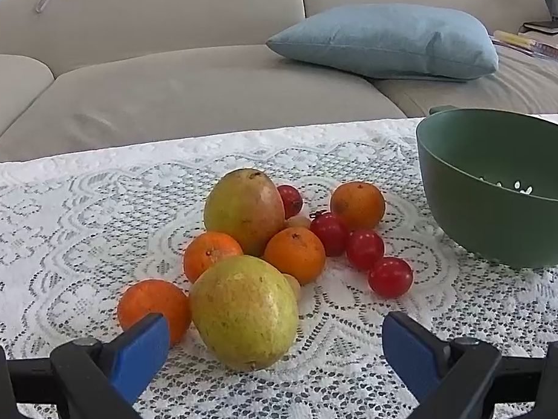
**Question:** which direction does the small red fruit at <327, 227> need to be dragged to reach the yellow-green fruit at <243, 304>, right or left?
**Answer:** left

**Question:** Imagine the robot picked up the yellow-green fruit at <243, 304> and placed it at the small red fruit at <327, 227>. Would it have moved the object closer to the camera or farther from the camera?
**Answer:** farther

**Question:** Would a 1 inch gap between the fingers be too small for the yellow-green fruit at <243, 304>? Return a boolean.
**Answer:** true

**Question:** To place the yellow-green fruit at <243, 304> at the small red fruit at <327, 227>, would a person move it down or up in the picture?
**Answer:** up

